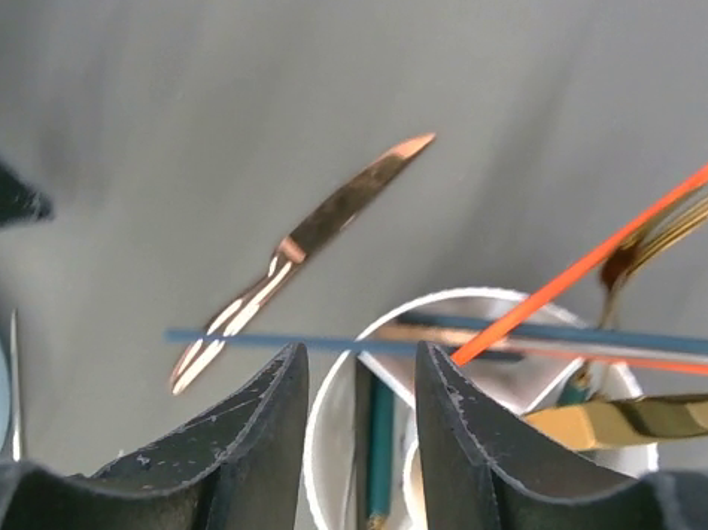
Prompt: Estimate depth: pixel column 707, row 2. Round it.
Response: approximately 13 in

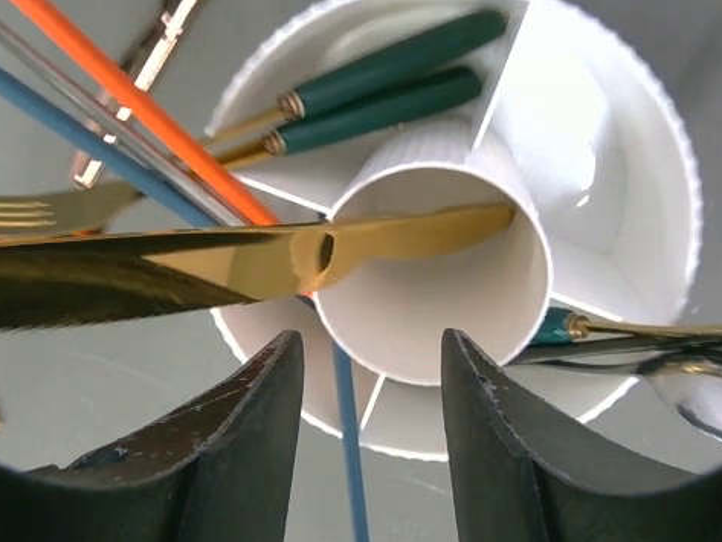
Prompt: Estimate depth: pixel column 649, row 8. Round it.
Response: approximately 9 in

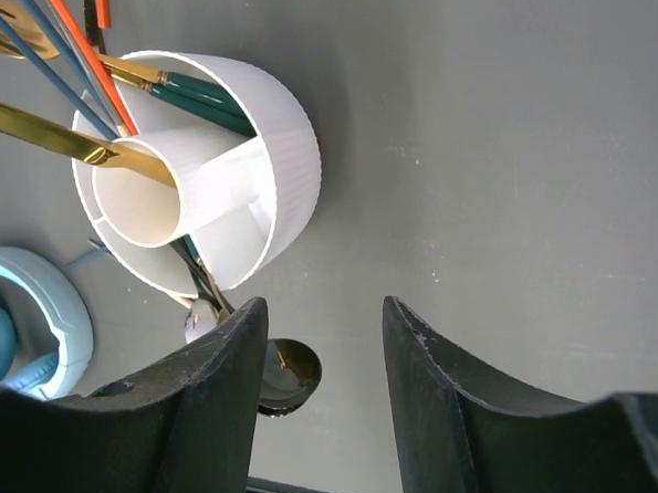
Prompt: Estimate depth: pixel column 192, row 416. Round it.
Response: approximately 3 in

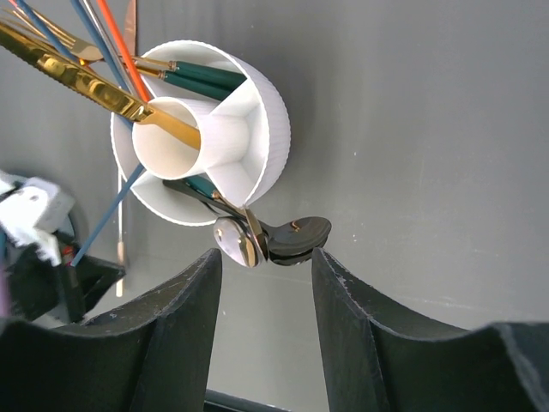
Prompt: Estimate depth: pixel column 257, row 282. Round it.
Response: approximately 16 in

